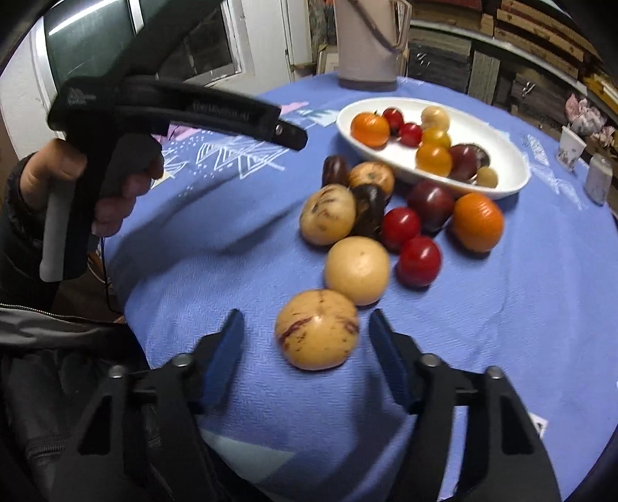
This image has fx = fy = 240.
Seen from the camera, the spot at x=191, y=253 lies further off than the spot at x=335, y=241 by about 3 centimeters.
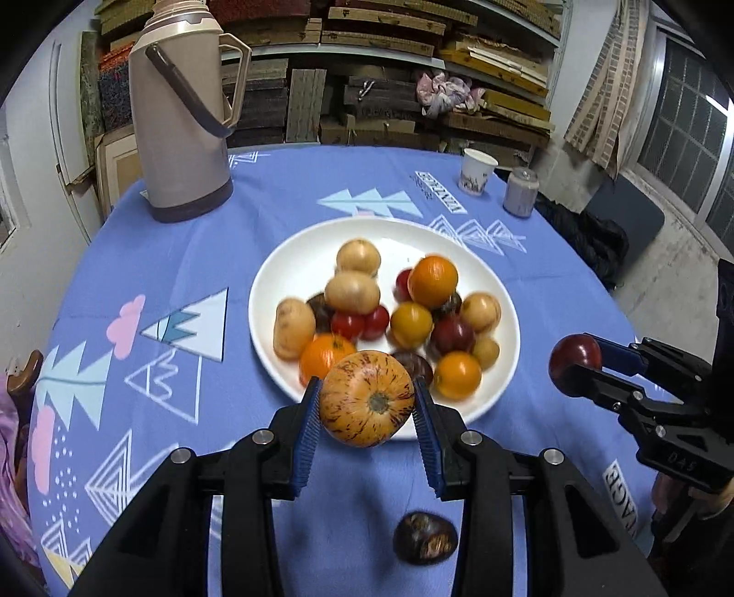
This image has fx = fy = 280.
Seen from the camera, the spot at x=254, y=228 lies further off than the spot at x=450, y=329 by about 13 centimeters.
